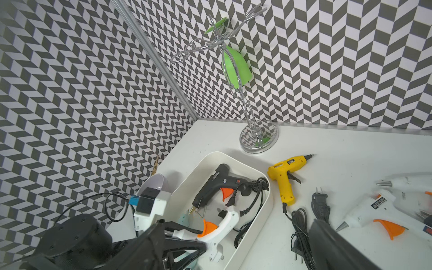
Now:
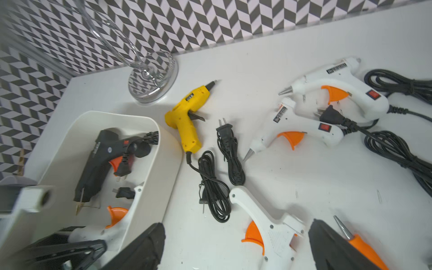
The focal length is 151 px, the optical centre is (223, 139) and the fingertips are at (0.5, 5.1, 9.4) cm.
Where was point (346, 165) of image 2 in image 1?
out of view
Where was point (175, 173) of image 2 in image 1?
[266, 215]
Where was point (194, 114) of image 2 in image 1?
[291, 174]
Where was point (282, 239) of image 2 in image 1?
out of view
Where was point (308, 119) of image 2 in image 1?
[411, 217]
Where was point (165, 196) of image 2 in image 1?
[256, 231]
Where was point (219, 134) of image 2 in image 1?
[314, 199]
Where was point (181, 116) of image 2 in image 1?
[281, 174]
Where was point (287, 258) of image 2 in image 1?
out of view
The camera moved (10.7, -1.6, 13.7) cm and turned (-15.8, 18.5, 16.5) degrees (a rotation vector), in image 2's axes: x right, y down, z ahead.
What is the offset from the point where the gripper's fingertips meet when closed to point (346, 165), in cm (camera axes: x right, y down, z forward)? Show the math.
Same point in image 1: out of view, so can't triangulate
Depth ≈ 21.5 cm
Right of the camera ≈ 17.5 cm
Down from the camera ≈ 3.4 cm
Offset = (right, down, depth) − fingertips = (17.5, 3.4, 21.5) − (0.5, 5.1, 9.4) = (17.0, -1.7, 12.1) cm
Between the fingers? no
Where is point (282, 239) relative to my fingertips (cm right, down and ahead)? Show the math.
Same point in image 1: out of view, so can't triangulate
Depth ≈ 19.7 cm
Right of the camera ≈ 7.7 cm
Down from the camera ≈ 12.2 cm
Offset = (right, down, depth) − fingertips = (7.7, 12.2, 19.7) − (0.5, 5.1, 9.4) = (7.2, 7.1, 10.3) cm
Between the fingers? no
